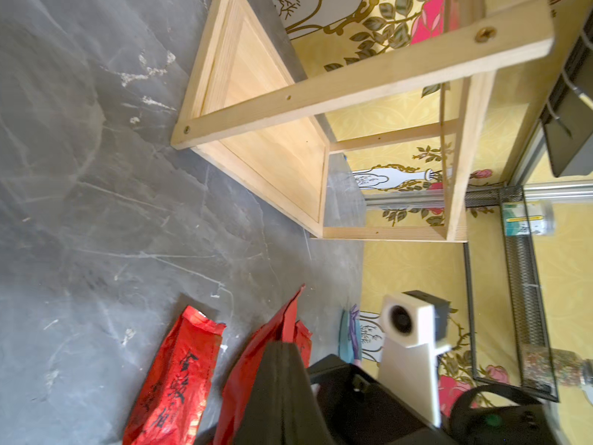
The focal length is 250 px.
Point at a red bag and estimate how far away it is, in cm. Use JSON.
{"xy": [167, 413], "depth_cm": 18.0}
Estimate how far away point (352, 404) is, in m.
0.213
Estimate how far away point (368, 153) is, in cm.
69.4
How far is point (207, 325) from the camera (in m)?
0.227
